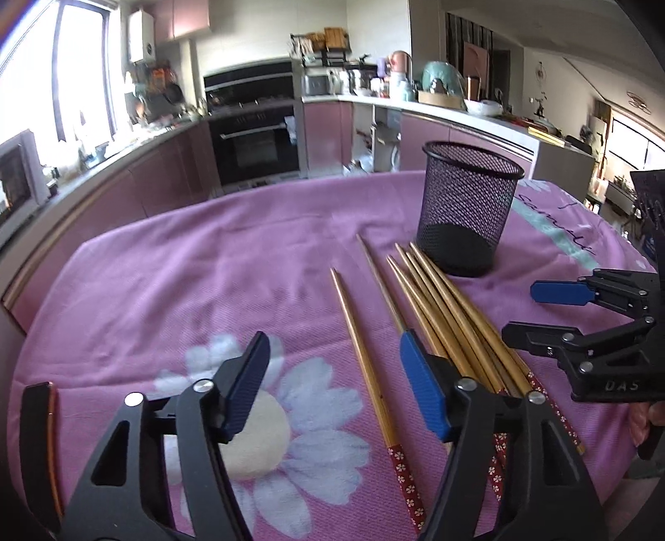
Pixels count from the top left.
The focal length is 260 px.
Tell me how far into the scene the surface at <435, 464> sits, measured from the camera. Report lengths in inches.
around 4in
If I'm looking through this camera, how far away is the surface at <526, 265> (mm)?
around 206mm
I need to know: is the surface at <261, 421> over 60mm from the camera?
yes
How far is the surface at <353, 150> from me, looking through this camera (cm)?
around 199cm
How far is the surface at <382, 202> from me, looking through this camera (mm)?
around 301mm
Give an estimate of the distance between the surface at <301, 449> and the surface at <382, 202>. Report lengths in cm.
around 27cm
